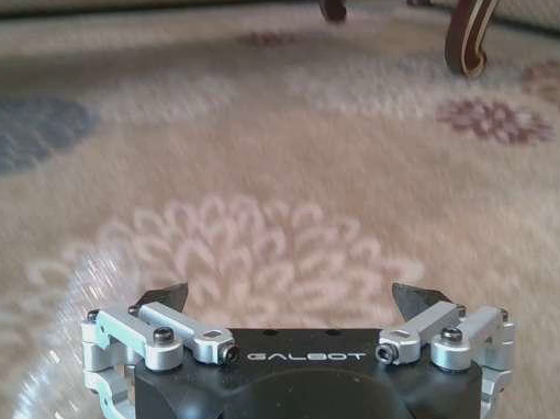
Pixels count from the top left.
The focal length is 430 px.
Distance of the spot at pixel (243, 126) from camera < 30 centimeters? No.
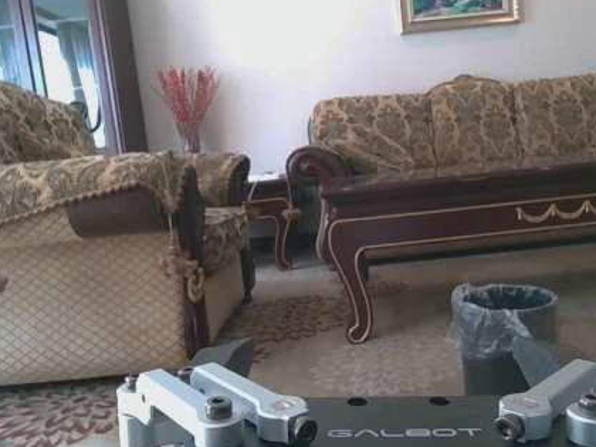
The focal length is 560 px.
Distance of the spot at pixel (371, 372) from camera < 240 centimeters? Yes.
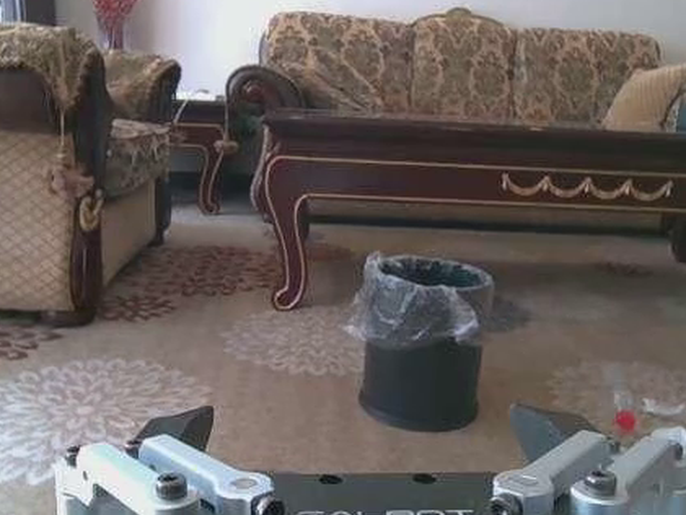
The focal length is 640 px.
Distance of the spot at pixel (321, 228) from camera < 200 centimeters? No.
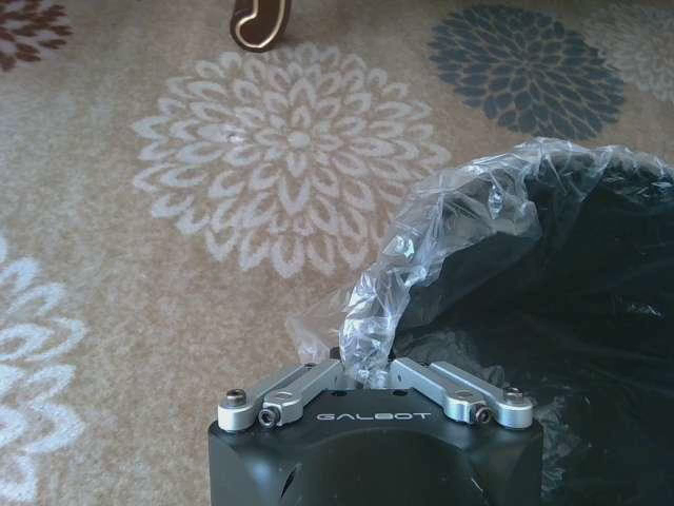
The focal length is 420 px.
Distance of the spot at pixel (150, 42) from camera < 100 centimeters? Yes.
